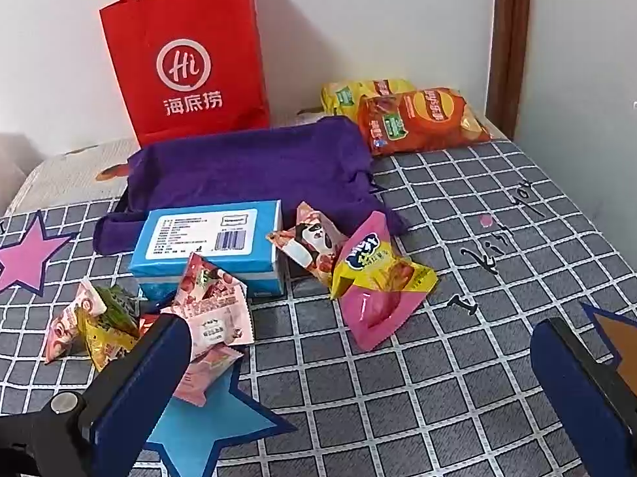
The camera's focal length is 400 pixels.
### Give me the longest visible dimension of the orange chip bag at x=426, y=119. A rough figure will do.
That's around 177 mm.

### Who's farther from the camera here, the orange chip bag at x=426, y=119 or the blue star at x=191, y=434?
The orange chip bag is the more distant one.

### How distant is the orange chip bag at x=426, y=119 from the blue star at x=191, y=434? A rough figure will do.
Straight line: 509 mm.

